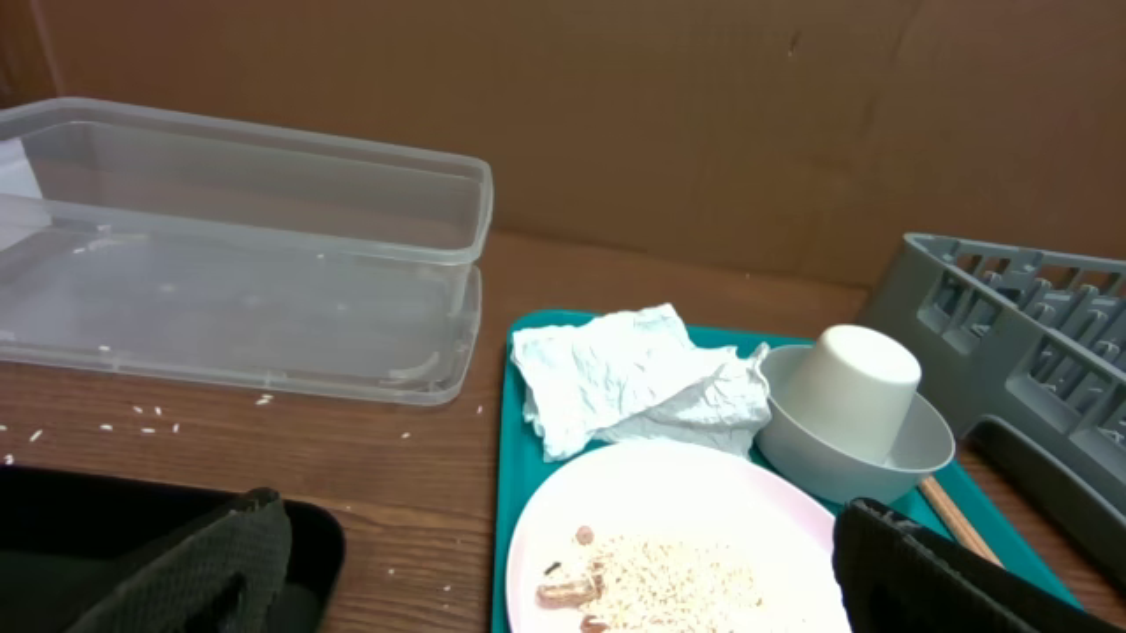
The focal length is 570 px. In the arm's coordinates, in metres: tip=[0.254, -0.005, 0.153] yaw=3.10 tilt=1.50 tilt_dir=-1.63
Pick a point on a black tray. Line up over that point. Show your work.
Black tray: pixel (80, 519)
Spot straight below the gripper: below the picture
Offset right in the picture ≈ -0.169 m
Offset up in the picture ≈ 0.089 m
Picture right, in the arm's axes = (cos(yaw), sin(yaw)) = (cos(3.10), sin(3.10)) = (-0.999, 0.042)
Picture up, in the arm's axes = (-sin(yaw), cos(yaw)) = (-0.042, -0.999)
Move = offset right * picture right + offset up * picture up = -0.169 * (-0.999, 0.042) + 0.089 * (-0.042, -0.999) = (0.165, -0.096) m
Goal = tip + move = (0.254, -0.005) + (0.165, -0.096) = (0.419, -0.101) m
Distance to move = sqrt(0.165^2 + (-0.096)^2) = 0.191 m
Lined up before moving (within 0.02 m)? 0.191 >= 0.02, so no
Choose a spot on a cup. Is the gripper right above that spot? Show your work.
Cup: pixel (847, 394)
Spot straight below the gripper: below the picture
Offset right in the picture ≈ 0.181 m
Offset up in the picture ≈ 0.193 m
Picture right, in the arm's axes = (cos(yaw), sin(yaw)) = (cos(3.10), sin(3.10)) = (-0.999, 0.042)
Picture up, in the arm's axes = (-sin(yaw), cos(yaw)) = (-0.042, -0.999)
Move = offset right * picture right + offset up * picture up = 0.181 * (-0.999, 0.042) + 0.193 * (-0.042, -0.999) = (-0.189, -0.185) m
Goal = tip + move = (0.254, -0.005) + (-0.189, -0.185) = (0.065, -0.190) m
Distance to move = sqrt((-0.189)^2 + (-0.185)^2) = 0.264 m
Lined up (within 0.02 m)? 0.264 >= 0.02, so no
